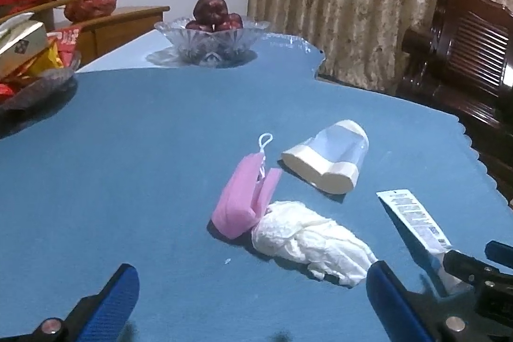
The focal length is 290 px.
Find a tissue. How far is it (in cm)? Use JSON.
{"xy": [309, 239], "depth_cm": 19.8}
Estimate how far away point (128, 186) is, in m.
0.270
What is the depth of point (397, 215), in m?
0.253
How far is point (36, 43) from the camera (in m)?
0.344
